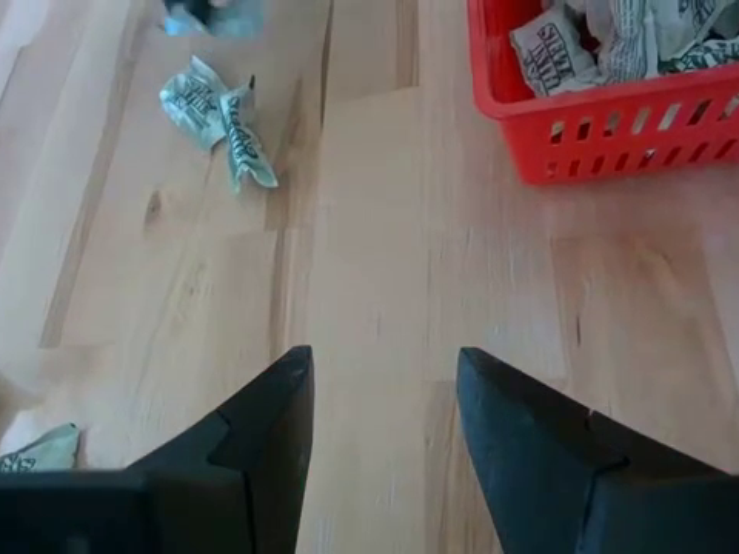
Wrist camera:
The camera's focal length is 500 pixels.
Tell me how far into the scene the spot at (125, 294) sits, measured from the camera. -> About 21.3 centimeters.
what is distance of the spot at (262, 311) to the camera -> About 19.2 centimeters.
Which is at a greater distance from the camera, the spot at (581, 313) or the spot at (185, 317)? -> The spot at (185, 317).
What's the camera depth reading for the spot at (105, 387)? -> About 19.5 centimeters.
